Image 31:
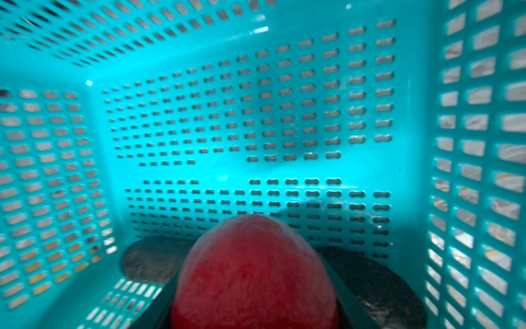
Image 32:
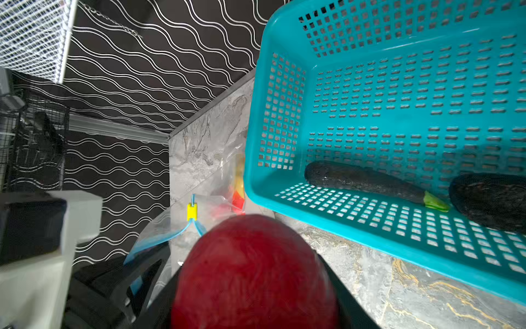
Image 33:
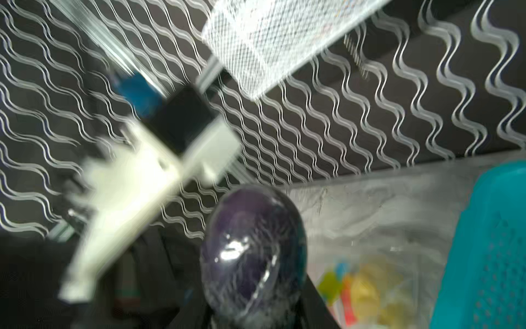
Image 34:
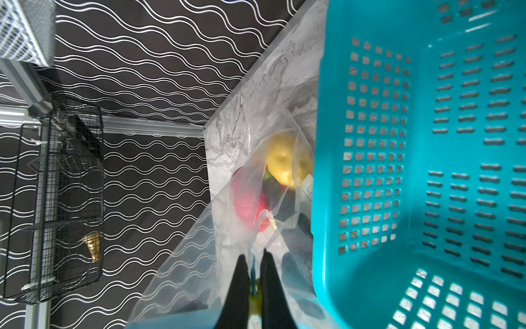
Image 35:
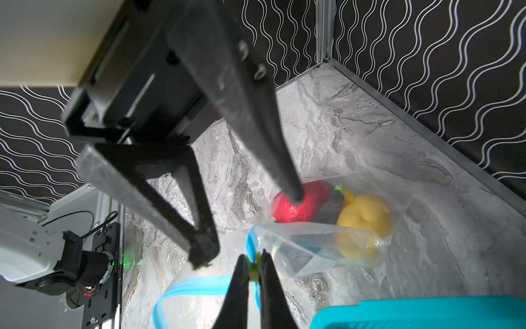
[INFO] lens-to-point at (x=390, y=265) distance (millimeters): 292
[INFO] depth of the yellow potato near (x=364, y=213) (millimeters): 248
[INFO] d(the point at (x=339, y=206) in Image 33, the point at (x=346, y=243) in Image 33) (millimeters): 85
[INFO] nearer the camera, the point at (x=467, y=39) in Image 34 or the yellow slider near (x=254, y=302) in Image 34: yellow slider near (x=254, y=302) in Image 34
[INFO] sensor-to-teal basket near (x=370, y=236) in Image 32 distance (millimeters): 166
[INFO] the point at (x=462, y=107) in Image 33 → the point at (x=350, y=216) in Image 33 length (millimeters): 243
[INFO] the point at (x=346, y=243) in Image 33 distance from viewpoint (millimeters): 354
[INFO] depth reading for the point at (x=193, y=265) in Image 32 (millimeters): 64
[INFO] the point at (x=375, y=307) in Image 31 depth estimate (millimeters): 100
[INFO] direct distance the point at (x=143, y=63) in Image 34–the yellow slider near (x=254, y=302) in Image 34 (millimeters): 473
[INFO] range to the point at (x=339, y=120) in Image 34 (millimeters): 144
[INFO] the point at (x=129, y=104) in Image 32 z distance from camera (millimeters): 553
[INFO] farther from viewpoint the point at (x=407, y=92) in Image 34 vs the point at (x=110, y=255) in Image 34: point at (x=110, y=255) in Image 34
